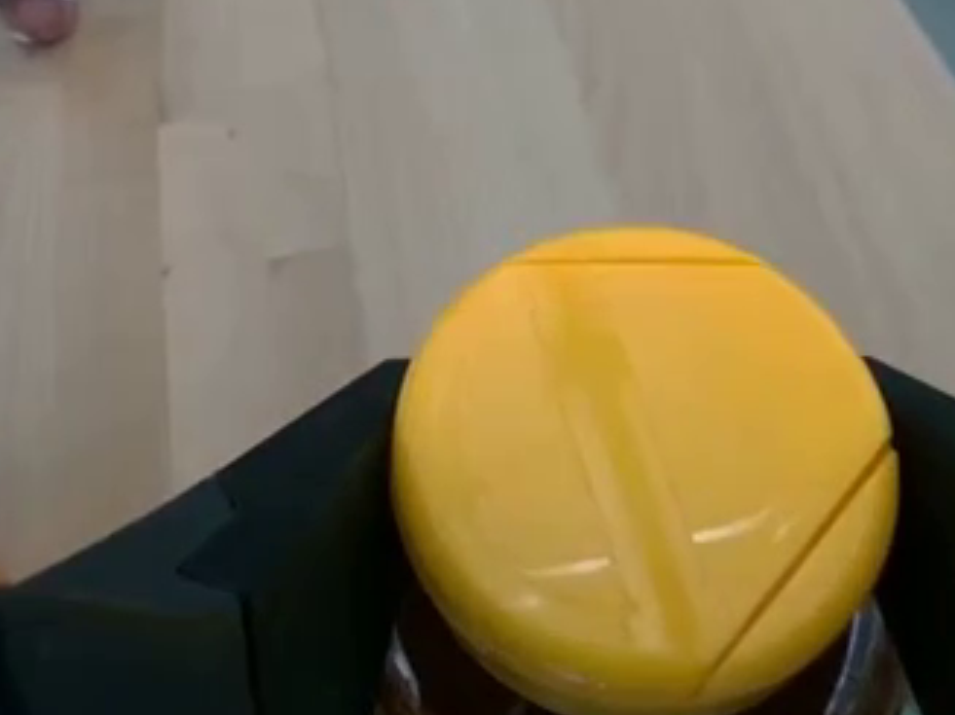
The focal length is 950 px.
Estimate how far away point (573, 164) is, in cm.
27.5
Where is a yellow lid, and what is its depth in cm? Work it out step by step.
Position in the image: (638, 450)
Endpoints: (493, 266), (789, 679)
Size in the image = √((789 − 493)² + (679 − 266)²) = 508 px
Actual size ≈ 4.6 cm
Depth = focal length × actual size / size in the image = 950 × 4.6 / 508 = 8.6 cm
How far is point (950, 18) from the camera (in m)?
1.752
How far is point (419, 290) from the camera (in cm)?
25.0
